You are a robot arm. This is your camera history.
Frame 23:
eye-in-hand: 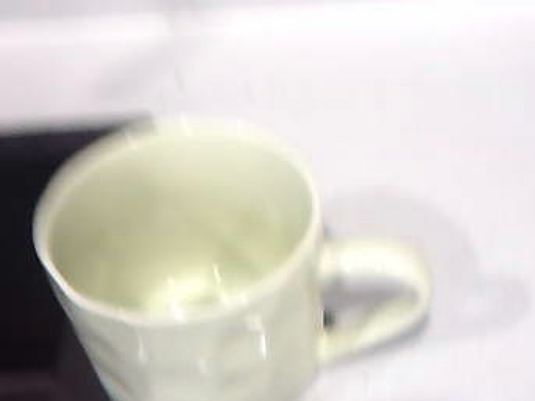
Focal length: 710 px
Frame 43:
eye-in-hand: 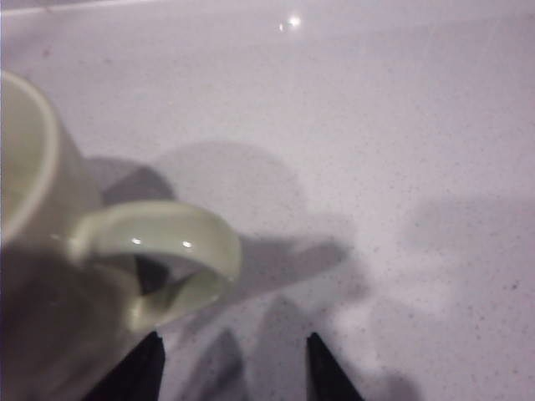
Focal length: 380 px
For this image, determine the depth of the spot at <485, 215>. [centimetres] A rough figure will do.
19 cm

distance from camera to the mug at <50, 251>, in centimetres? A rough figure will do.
8 cm

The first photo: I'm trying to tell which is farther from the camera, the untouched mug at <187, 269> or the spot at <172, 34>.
the spot at <172, 34>

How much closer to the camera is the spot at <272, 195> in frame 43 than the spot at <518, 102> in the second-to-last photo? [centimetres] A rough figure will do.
21 cm

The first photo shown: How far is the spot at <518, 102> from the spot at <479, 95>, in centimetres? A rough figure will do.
2 cm

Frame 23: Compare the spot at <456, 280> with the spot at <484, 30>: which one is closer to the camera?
the spot at <456, 280>

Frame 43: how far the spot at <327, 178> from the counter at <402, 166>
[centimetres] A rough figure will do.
4 cm

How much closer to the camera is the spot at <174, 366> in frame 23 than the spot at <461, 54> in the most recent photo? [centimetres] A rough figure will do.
5 cm

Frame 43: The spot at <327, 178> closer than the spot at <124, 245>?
no

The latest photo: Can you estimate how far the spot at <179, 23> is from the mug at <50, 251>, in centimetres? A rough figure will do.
26 cm

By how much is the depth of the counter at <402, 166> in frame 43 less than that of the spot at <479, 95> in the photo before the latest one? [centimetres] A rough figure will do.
20 cm

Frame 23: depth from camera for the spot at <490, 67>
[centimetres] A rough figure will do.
43 cm

